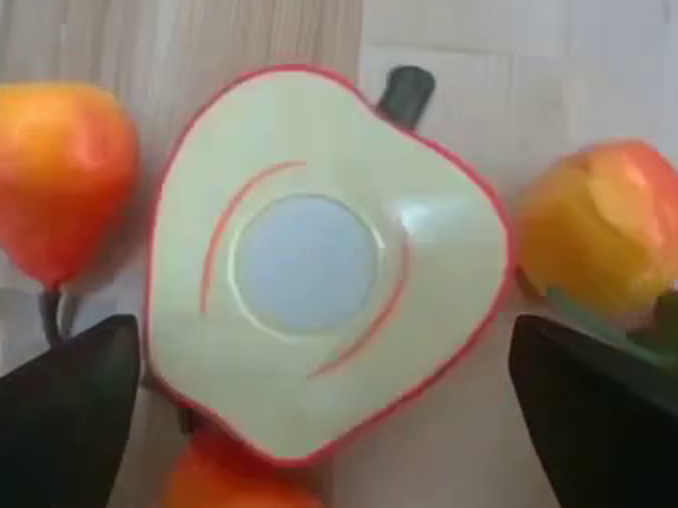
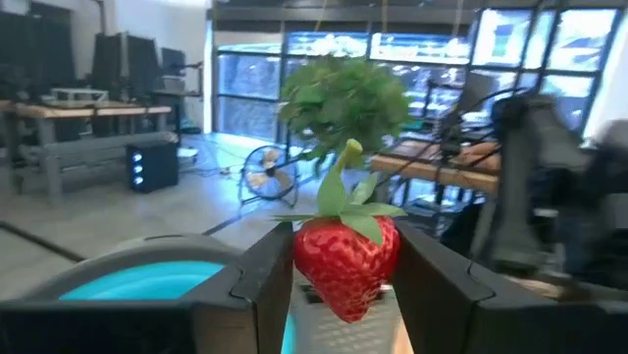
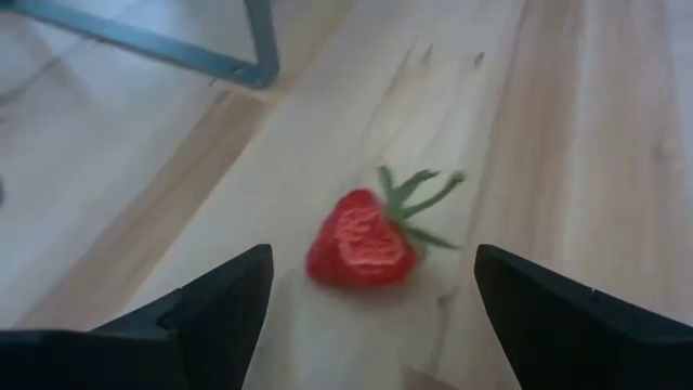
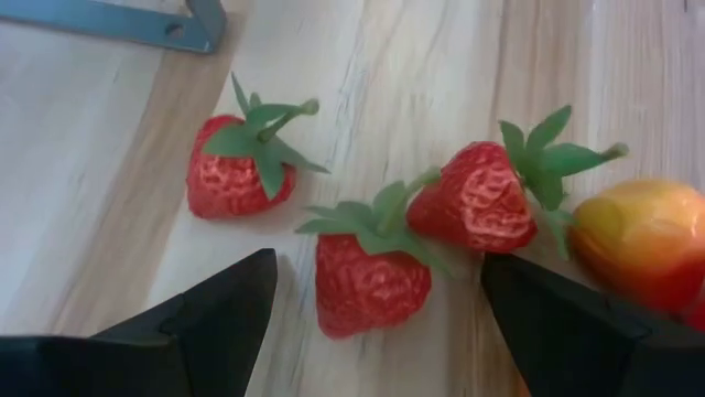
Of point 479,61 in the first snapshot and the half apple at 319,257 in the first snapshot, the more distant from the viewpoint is point 479,61 in the first snapshot.
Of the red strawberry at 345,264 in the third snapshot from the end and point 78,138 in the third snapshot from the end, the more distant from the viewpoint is point 78,138 in the third snapshot from the end.
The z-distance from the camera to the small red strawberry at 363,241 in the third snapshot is 10.8cm.
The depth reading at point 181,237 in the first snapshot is 10.0cm.
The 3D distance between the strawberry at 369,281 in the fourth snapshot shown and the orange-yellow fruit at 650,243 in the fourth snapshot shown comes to 6.8cm.
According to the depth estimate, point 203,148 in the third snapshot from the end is 475.7cm from the camera.
